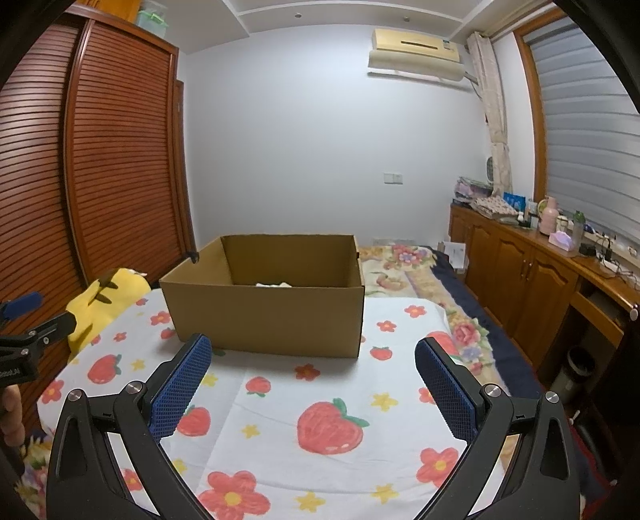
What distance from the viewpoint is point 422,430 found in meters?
0.215

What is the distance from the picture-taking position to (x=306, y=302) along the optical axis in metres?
0.306

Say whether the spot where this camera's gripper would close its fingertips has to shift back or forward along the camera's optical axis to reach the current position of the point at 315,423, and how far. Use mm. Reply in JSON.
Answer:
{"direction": "forward", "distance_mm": 112}

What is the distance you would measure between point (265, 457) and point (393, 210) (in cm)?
215.0

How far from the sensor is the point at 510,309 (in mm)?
1146

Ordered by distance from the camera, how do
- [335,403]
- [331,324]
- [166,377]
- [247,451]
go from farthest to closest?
[331,324] → [335,403] → [247,451] → [166,377]

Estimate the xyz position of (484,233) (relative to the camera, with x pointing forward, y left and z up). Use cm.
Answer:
(145.2, -123.1, 23.3)

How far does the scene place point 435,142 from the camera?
70.71 inches

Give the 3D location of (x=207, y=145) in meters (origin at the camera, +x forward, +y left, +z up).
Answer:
(1.962, 0.992, 1.123)

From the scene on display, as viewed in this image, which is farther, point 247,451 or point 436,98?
point 436,98

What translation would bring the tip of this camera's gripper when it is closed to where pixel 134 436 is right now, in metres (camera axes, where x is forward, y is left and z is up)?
(-0.089, 0.049, -0.009)

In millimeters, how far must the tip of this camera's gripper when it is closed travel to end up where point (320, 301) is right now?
175

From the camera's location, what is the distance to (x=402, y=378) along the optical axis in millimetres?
296

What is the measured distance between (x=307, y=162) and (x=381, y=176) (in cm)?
65.2

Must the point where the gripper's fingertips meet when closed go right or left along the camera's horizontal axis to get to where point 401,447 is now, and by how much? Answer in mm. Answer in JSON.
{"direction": "right", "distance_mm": 94}

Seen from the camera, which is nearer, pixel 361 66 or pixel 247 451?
pixel 247 451

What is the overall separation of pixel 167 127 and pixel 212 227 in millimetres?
1348

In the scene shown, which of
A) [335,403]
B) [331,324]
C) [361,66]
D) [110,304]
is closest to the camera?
[335,403]

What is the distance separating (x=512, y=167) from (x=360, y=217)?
4.797 ft

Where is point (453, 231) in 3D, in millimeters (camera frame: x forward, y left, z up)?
(1990, -1286, 312)

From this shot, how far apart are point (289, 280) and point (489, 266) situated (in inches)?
61.15

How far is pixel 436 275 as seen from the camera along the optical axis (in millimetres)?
1157

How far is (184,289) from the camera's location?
317mm

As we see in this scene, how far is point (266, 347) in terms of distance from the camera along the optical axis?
34.8cm

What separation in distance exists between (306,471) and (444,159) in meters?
2.348

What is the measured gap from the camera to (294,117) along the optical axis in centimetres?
183.2

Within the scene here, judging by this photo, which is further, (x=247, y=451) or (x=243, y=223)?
(x=243, y=223)
